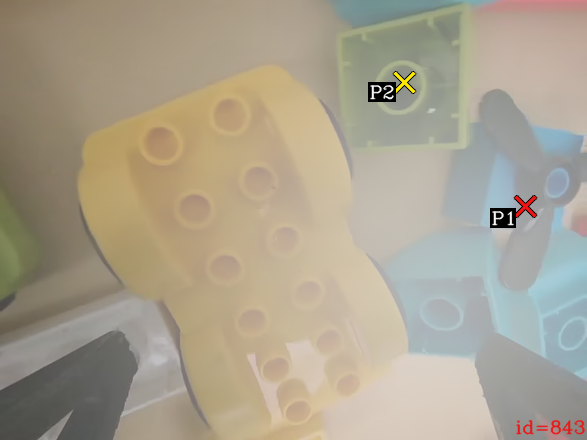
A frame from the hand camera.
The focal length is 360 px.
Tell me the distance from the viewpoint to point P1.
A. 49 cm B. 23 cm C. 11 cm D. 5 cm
C.
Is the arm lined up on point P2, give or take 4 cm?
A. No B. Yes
A.
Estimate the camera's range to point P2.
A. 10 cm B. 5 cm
A.
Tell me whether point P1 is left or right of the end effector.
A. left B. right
B.
